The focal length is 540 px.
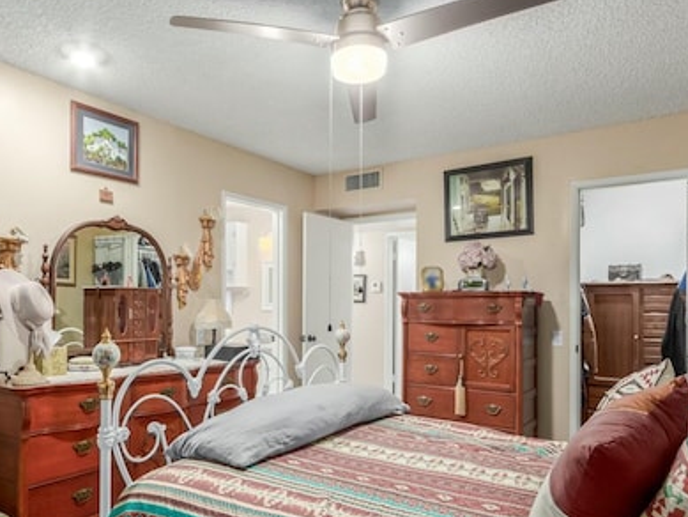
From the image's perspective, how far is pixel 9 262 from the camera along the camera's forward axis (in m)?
2.81

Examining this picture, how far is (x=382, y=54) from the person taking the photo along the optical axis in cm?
225

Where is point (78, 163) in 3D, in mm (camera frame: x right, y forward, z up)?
(-1651, 3252, 587)

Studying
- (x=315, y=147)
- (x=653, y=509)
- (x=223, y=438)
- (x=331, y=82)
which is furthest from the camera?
(x=315, y=147)

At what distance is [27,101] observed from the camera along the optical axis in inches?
118

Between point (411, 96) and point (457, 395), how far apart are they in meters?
2.14

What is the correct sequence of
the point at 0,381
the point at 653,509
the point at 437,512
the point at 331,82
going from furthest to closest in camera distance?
the point at 331,82
the point at 0,381
the point at 437,512
the point at 653,509

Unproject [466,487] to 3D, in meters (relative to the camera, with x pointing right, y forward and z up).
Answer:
(0.36, 1.61, -0.68)

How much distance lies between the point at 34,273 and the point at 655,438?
9.93 feet

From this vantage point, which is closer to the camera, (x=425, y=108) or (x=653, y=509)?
(x=653, y=509)

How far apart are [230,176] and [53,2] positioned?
87.5 inches

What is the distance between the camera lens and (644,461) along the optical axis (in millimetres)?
1157

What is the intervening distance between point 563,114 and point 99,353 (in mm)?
3506

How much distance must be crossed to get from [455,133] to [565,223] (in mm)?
1088

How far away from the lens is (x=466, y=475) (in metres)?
1.73

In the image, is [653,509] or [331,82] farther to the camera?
[331,82]

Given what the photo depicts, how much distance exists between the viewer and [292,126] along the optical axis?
4077mm

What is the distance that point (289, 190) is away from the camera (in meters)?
5.21

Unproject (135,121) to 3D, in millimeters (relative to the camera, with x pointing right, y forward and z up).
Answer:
(-1439, 3658, 937)

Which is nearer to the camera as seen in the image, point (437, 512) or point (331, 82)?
point (437, 512)

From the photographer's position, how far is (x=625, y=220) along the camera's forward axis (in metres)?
5.90

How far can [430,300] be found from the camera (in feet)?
14.2

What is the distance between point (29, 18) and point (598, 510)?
114 inches
